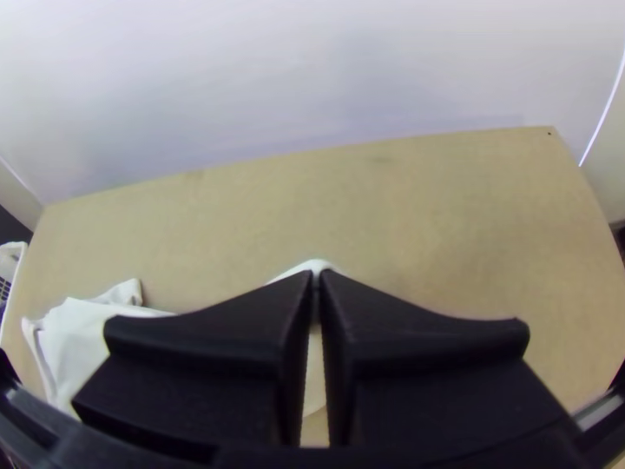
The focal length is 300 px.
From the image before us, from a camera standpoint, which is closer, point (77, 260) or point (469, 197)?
point (469, 197)

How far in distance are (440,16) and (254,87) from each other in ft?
1.10

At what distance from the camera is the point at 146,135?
558mm

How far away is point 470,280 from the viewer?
28.7 centimetres

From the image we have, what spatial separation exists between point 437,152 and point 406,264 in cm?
17.6

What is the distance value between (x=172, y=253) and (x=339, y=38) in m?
0.41

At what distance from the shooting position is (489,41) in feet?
1.15

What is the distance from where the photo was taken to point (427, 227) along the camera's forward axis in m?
0.33

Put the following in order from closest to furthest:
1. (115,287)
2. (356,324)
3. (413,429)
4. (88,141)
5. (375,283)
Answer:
(413,429), (356,324), (375,283), (115,287), (88,141)

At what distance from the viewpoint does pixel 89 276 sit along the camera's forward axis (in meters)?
0.42

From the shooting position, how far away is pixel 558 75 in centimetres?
36.9

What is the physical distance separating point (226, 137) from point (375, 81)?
1.028ft

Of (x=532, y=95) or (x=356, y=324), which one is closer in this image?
(x=356, y=324)

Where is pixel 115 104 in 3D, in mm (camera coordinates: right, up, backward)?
(-418, 258, -483)

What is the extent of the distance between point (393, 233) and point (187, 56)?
1.426ft

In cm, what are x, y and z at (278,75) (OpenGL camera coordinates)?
(-5.9, 26.4, -44.8)

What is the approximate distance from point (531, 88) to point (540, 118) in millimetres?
94

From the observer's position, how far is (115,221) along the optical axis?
1.563 feet

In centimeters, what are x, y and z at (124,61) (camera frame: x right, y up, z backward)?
(-35.3, 30.6, -39.9)

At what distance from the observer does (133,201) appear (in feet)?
1.60

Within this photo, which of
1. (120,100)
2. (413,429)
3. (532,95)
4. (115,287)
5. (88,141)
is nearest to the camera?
(413,429)

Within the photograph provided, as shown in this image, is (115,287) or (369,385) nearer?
(369,385)

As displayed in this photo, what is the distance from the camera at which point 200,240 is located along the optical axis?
0.40 meters
